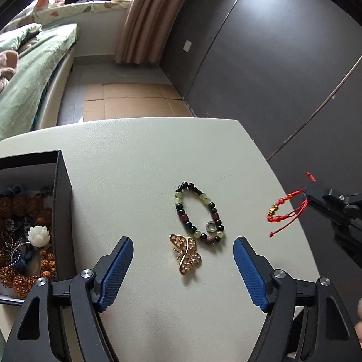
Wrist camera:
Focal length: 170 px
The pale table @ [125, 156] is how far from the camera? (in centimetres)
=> about 19.9 centimetres
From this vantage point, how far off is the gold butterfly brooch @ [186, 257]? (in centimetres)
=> about 15.5 centimetres
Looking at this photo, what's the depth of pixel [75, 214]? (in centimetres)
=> about 14.2 centimetres
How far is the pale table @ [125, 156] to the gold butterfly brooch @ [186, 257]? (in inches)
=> about 5.3 inches
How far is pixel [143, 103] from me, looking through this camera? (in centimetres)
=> about 99.3 centimetres
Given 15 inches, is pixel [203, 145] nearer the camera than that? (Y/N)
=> Y
